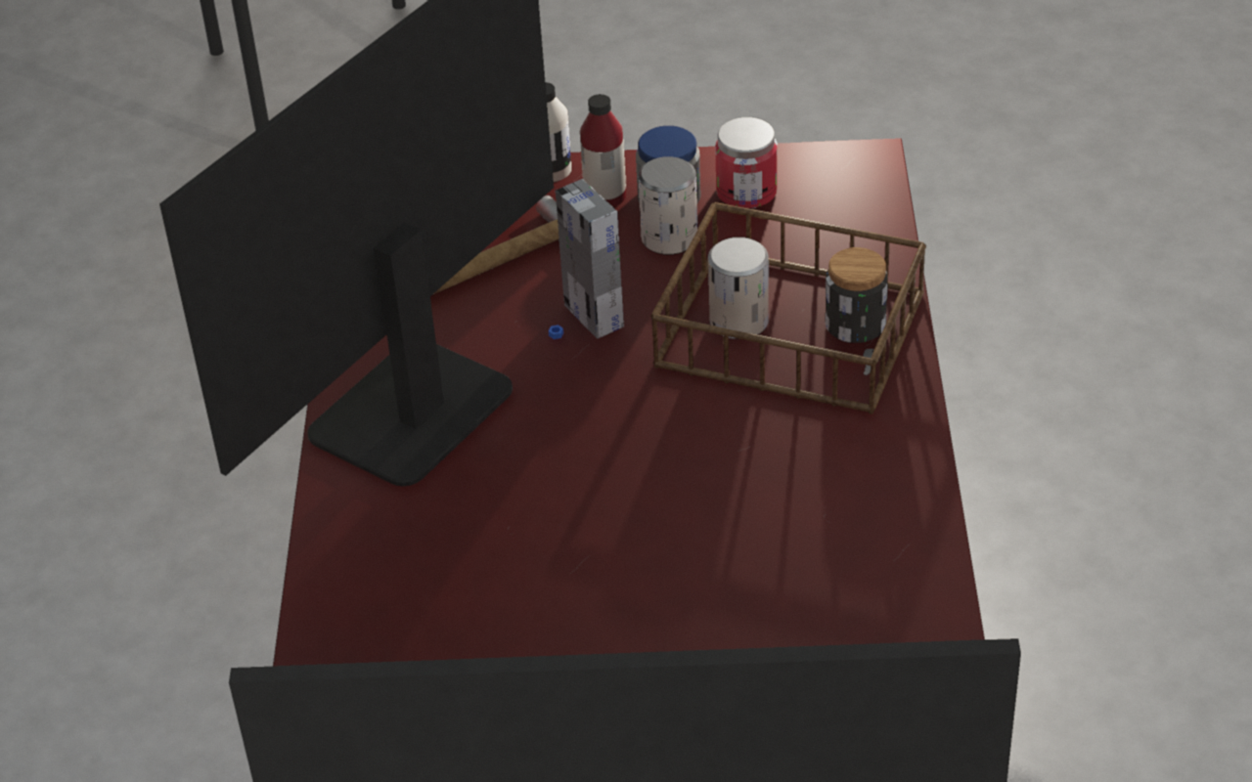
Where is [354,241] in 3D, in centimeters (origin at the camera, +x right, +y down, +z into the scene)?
(-30.3, -16.6, 258.2)

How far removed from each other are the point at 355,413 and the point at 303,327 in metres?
0.27

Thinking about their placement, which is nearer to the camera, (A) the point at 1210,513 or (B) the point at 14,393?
(A) the point at 1210,513

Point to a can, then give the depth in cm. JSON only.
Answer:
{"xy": [738, 285], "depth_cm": 283.2}

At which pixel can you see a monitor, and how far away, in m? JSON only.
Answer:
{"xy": [365, 238], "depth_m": 2.598}

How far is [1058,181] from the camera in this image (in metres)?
4.16

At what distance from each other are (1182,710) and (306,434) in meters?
1.32

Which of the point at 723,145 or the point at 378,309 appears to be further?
the point at 723,145

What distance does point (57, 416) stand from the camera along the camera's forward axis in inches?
150.25

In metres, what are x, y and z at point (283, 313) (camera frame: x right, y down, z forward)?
(-0.373, -0.085, 2.520)

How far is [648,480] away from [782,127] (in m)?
1.73

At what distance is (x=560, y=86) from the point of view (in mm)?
4449

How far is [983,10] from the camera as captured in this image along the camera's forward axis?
457.8cm

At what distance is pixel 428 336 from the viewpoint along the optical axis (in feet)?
8.97

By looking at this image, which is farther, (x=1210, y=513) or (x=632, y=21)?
(x=632, y=21)

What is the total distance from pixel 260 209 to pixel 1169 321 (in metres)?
1.95

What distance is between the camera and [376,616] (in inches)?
101.55

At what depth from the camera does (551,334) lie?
9.550ft

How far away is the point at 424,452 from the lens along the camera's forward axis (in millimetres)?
2757
